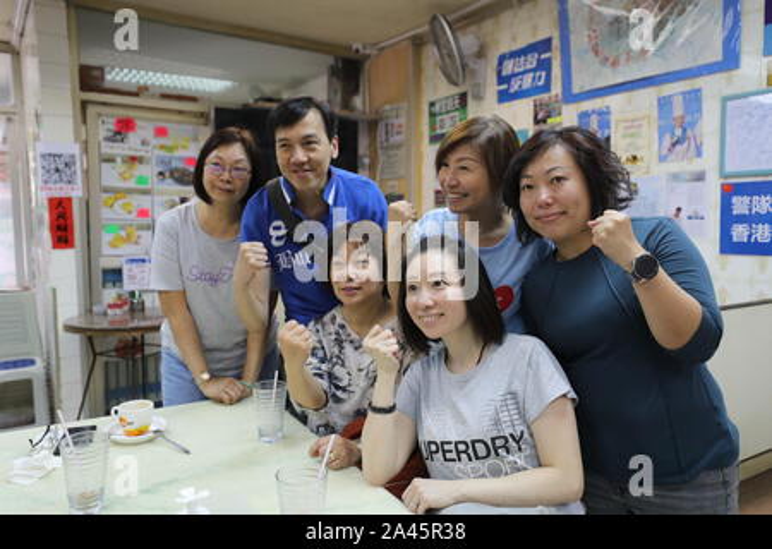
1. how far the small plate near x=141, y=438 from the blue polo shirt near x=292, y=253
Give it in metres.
~0.64 meters
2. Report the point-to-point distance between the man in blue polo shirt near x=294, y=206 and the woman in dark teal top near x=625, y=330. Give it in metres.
Approximately 0.98 meters.
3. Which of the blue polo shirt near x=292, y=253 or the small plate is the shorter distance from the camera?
That would be the small plate.
